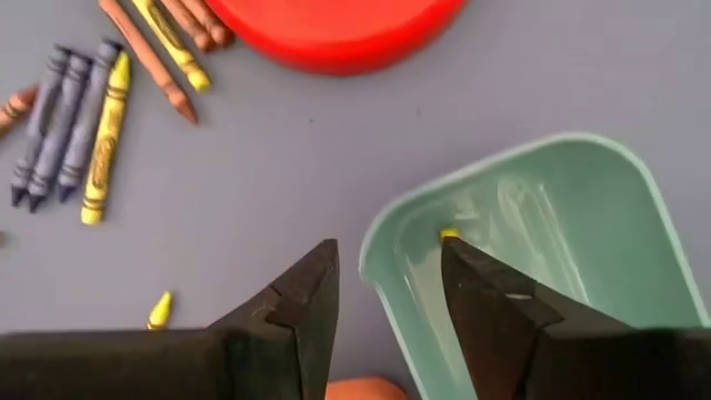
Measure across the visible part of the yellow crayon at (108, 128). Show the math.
True size ≈ 9.3 cm
Opposite edges: (89, 224), (124, 53)
Size in the image = √((124 - 89)² + (224 - 53)²) = 175 px
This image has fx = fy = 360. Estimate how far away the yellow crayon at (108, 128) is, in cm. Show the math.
Depth = focal length × true size / size in the image = 360 × 9.3 / 175 = 19.1 cm
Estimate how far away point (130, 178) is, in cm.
19.5
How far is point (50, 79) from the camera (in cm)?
18.7
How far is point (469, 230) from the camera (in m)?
0.178
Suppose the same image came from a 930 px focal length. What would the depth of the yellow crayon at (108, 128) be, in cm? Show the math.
Depth = focal length × true size / size in the image = 930 × 9.3 / 175 = 49.4 cm
